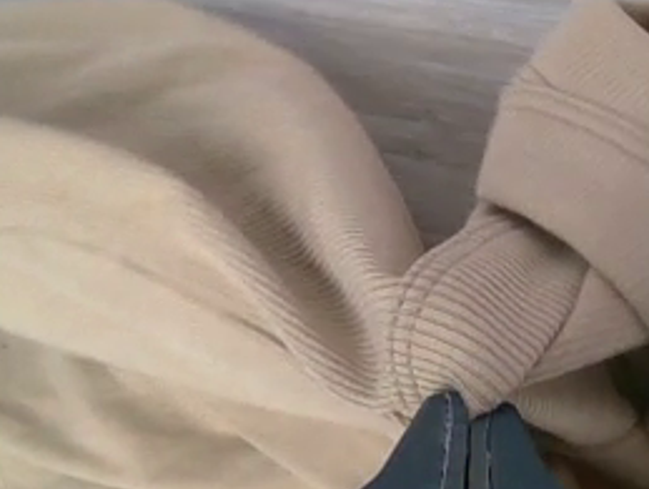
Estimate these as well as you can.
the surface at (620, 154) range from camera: 15 centimeters
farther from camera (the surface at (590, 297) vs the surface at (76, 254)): the surface at (76, 254)
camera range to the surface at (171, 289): 22 centimeters
